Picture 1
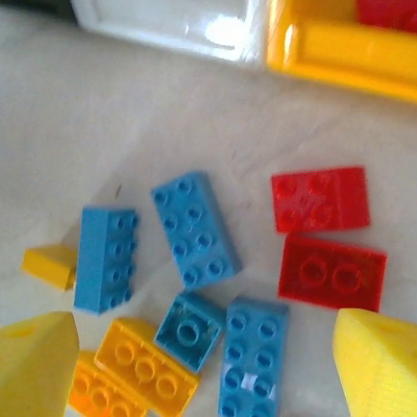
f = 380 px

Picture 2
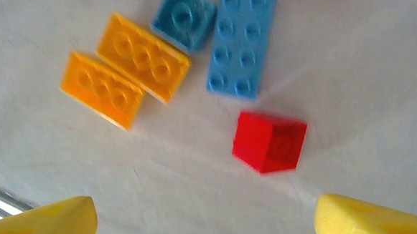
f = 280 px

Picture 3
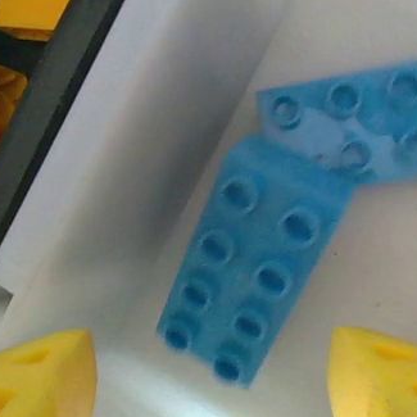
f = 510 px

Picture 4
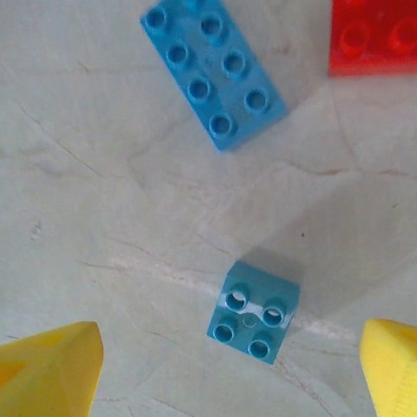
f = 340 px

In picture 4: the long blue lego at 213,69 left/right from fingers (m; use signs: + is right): -0.006
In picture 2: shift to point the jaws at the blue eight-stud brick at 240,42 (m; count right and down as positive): [+0.022, -0.032]
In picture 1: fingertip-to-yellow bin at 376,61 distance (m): 0.137
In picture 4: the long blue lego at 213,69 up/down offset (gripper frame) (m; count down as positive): -0.063
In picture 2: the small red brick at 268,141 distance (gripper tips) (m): 0.078
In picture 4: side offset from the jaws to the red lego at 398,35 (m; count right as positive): +0.055
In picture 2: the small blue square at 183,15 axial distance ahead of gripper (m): 0.116
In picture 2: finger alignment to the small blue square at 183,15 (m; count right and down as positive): [-0.012, -0.044]
